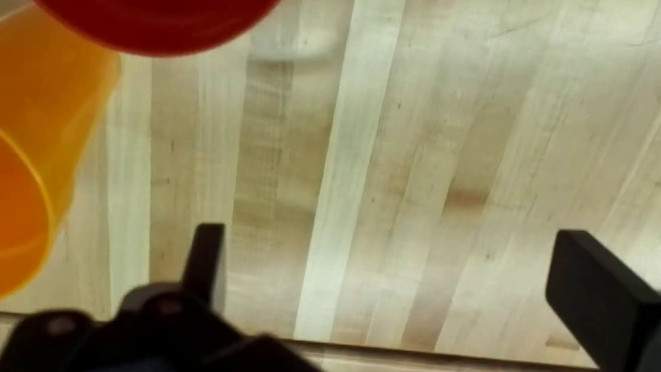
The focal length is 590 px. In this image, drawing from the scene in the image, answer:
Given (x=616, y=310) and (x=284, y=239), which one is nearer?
(x=616, y=310)

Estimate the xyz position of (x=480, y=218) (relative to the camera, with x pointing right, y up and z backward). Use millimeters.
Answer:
(96, -21, -391)

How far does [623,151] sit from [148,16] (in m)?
0.300

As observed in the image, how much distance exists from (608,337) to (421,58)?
0.724 ft

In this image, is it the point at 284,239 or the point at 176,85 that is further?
the point at 284,239

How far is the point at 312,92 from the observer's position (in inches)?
13.14

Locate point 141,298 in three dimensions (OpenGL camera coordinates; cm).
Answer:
(-4.0, -2.4, -12.2)

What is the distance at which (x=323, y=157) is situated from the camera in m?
0.356

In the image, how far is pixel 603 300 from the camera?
141 millimetres

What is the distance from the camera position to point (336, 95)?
337 millimetres

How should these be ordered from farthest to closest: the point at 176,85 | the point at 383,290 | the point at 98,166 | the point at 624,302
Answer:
the point at 383,290, the point at 98,166, the point at 176,85, the point at 624,302

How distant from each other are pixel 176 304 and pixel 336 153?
0.817ft

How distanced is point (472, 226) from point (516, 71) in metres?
0.105

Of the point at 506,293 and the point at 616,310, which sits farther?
the point at 506,293

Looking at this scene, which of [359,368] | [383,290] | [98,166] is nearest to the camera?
[98,166]

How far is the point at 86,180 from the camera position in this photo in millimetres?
355

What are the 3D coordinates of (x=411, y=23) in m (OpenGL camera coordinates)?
(0.043, 0.087, -0.322)

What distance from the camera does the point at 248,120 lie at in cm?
33.8

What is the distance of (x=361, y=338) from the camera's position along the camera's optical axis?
43.5 cm

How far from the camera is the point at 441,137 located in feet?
1.177

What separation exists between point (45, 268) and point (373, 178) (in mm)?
227

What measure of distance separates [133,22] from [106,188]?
0.651 ft

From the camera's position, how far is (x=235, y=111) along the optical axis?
33.5cm
